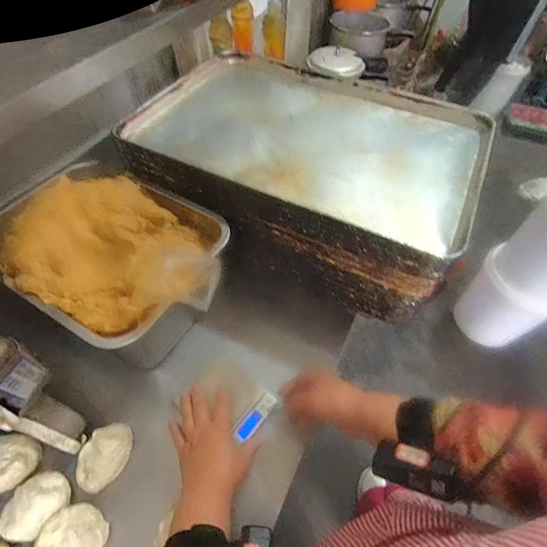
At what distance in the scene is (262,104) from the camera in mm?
693

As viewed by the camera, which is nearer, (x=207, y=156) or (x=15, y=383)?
(x=15, y=383)

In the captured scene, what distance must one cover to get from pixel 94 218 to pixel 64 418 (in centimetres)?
27.6

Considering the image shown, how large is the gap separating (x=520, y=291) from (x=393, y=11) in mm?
1872

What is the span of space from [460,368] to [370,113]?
1.234 metres

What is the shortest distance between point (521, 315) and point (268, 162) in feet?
4.139

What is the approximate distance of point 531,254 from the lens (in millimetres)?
1117

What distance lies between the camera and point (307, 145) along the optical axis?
61.0 cm

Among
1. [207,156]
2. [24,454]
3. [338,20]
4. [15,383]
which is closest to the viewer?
[15,383]

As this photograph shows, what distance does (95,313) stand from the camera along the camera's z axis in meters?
0.453

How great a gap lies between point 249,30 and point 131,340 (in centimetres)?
108.3

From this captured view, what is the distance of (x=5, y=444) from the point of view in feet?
1.487

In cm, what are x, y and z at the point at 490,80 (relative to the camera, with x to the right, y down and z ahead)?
(135.5, -120.5, 212.8)

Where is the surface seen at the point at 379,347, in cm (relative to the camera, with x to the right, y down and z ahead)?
(43.9, 30.6, 140.3)

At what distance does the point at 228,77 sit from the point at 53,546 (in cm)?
82.9

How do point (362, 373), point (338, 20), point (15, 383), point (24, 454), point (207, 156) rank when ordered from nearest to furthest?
point (15, 383), point (24, 454), point (207, 156), point (362, 373), point (338, 20)

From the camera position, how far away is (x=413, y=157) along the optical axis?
599mm

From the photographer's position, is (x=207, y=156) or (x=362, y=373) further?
(x=362, y=373)

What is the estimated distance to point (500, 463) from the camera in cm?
29.1

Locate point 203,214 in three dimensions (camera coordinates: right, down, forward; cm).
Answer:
(-11.3, -9.6, 55.0)

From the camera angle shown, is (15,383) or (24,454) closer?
(15,383)

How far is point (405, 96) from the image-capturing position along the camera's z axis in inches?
27.09

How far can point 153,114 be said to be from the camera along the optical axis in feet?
2.114
